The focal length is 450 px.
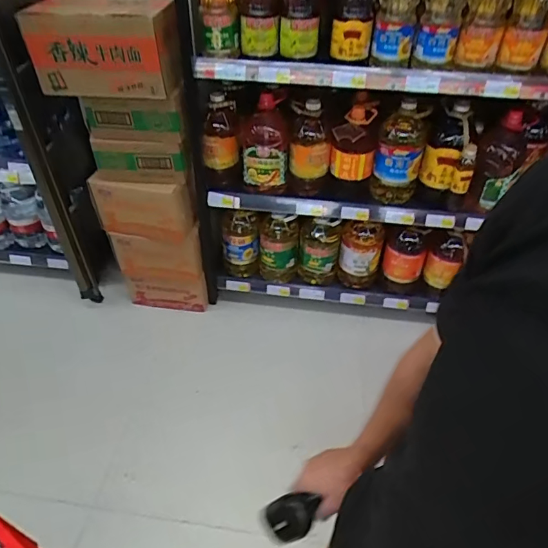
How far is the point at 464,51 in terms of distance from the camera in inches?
44.13

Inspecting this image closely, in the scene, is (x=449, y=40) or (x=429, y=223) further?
(x=429, y=223)

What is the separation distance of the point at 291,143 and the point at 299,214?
0.816 ft

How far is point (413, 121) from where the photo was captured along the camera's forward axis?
1.31 meters

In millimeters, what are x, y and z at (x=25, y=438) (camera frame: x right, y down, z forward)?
(-1095, 726, 1997)

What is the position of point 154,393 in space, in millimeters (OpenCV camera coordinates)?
(-544, 544, 2061)

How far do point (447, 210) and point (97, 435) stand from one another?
68.26 inches

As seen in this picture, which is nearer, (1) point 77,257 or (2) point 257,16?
(2) point 257,16

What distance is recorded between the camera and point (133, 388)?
2043mm

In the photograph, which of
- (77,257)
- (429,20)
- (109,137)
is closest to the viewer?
(429,20)

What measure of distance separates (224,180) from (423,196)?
26.13 inches

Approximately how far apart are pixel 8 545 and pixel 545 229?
2.129ft

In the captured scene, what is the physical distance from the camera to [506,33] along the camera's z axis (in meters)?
1.07

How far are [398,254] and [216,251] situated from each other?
685 millimetres

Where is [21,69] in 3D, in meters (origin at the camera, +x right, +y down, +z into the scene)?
(-0.627, -0.508, 1.126)

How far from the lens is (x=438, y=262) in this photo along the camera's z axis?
159.8cm

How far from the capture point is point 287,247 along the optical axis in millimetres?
1681

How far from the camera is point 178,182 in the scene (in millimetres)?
1472

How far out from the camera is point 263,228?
1.69 meters

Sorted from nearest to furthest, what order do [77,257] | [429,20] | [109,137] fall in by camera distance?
[429,20]
[109,137]
[77,257]

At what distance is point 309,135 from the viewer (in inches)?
54.91

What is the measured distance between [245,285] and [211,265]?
15.5 centimetres

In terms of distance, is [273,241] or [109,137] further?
[273,241]
